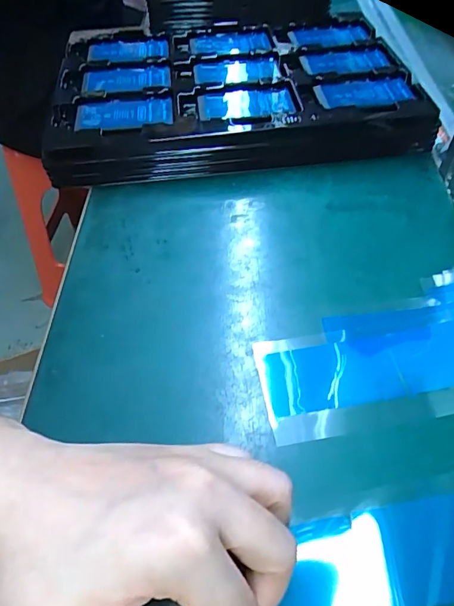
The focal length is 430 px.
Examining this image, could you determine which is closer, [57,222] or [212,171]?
[212,171]

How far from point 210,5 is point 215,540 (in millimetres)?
589

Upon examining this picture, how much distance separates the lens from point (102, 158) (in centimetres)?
34.8

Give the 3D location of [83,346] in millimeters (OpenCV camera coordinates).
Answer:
(-92, 28, 271)

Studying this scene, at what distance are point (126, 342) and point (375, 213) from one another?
21.4 cm

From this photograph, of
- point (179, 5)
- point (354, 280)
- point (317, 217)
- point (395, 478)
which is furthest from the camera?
point (179, 5)

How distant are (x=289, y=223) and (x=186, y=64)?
216 millimetres

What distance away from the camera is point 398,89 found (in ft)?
1.27

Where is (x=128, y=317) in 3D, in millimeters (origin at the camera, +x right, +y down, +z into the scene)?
(-66, 9, 286)

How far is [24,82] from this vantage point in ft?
2.36

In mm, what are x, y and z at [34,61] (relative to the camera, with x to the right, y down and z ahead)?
(-308, -385, 680)

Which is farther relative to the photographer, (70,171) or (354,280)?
(70,171)

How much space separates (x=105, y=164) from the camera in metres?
0.35

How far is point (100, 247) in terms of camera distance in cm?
32.3

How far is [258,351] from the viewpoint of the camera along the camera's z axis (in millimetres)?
265

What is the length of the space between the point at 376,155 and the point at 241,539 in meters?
0.33

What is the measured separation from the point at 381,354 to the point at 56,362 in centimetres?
20.0

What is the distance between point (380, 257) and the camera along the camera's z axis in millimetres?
307

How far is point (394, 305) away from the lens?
281 mm

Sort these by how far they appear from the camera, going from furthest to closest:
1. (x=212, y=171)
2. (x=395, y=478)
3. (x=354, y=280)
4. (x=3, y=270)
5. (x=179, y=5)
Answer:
(x=3, y=270) → (x=179, y=5) → (x=212, y=171) → (x=354, y=280) → (x=395, y=478)

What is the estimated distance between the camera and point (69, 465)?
0.17 m

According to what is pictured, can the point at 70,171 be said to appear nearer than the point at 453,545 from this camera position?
No

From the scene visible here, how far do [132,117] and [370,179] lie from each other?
0.699 feet
